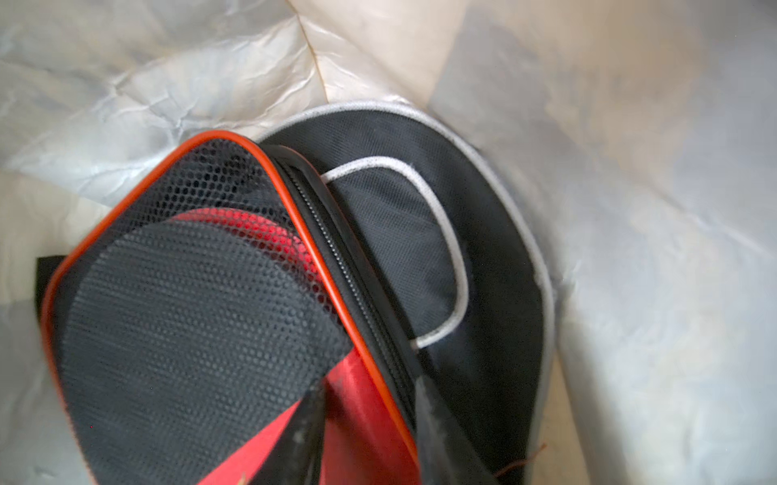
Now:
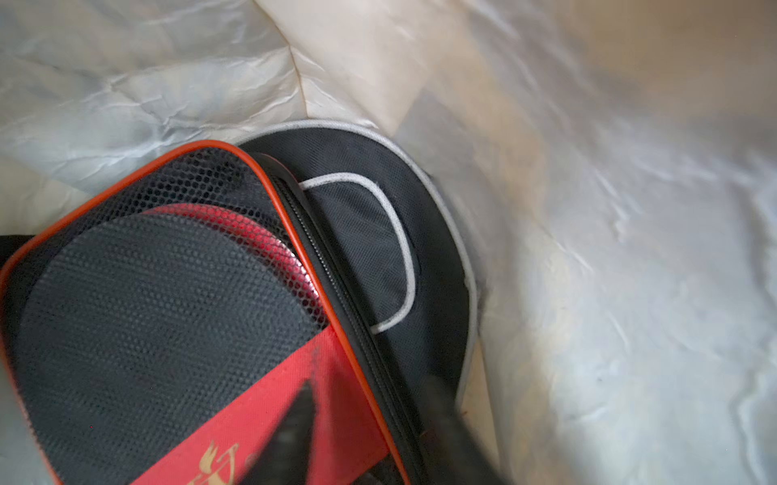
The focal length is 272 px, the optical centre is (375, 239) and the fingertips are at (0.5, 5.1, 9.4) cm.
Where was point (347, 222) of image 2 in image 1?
[378, 216]
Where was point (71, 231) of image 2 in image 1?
[98, 246]
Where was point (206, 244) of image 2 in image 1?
[225, 251]
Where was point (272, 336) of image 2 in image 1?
[300, 352]
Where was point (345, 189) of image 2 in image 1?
[374, 176]
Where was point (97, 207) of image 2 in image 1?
[118, 218]
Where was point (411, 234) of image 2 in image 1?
[458, 224]
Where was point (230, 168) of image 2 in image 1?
[236, 161]
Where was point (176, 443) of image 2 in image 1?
[207, 471]
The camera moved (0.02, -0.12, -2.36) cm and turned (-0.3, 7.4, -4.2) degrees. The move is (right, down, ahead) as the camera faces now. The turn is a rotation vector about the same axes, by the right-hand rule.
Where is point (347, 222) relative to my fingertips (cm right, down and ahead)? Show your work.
Match in image 1: (378, 216)
Lens distortion: small
With the camera's turn undone = (378, 216) rotated by (0.3, -7.4, 4.2) degrees = (344, 213)
Parallax in y = 213 − 222 = -9 px, too small to triangulate
Estimated depth ≈ 14.9 cm
Right of the camera = (x − centre x) × depth / focal length = (347 − 375) × 14.9 / 272 = -1.5 cm
Down from the camera = (y − centre y) × depth / focal length = (222 − 239) × 14.9 / 272 = -0.9 cm
Offset = (right, down, depth) − fingertips = (-1.5, -0.9, 14.9) − (0.5, 5.1, 9.4) = (-2.0, -6.0, 5.5) cm
Between the fingers? no
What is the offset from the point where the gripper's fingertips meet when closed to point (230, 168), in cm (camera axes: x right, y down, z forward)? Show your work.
Match in image 1: (236, 161)
Lens distortion: small
With the camera's turn undone = (236, 161) rotated by (0.3, -7.4, 4.2) degrees = (195, 141)
Parallax in x = 195 − 230 = -35 px
Pixels from centre = 195 − 375 = -180 px
Depth = (focal length × move right − pixels from centre × move ahead) / parallax = (272 × 0.02 − (-180) × (-2.36)) / (-35) = (5.44 − 424.8) / (-35) = -419.36 / (-35) = 12.0 cm
Right of the camera ≈ -6.4 cm
Down from the camera ≈ -2.9 cm
Offset = (right, down, depth) − fingertips = (-6.4, -2.9, 12.0) − (0.5, 5.1, 9.4) = (-6.9, -8.0, 2.6) cm
Between the fingers? no
